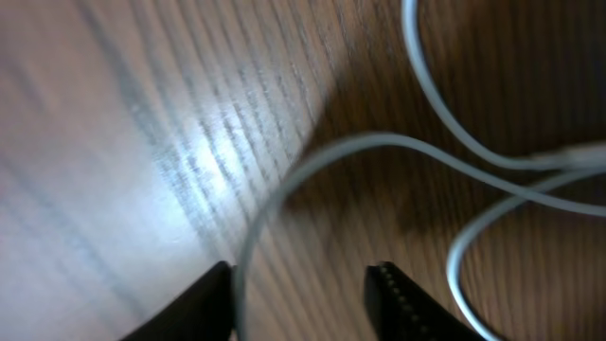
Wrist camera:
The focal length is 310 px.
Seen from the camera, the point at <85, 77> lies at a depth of 102 mm.
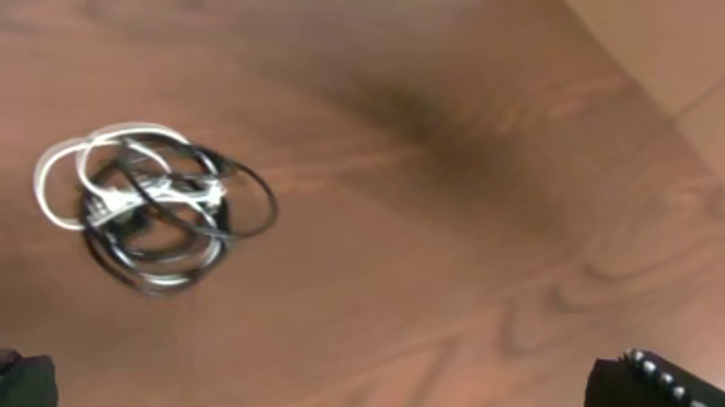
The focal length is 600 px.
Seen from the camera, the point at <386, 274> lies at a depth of 542 mm.
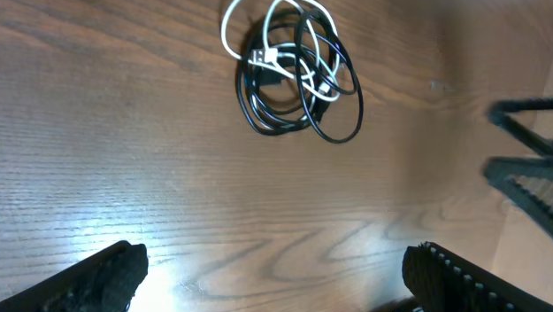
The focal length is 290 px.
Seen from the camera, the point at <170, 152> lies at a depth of 260 mm.
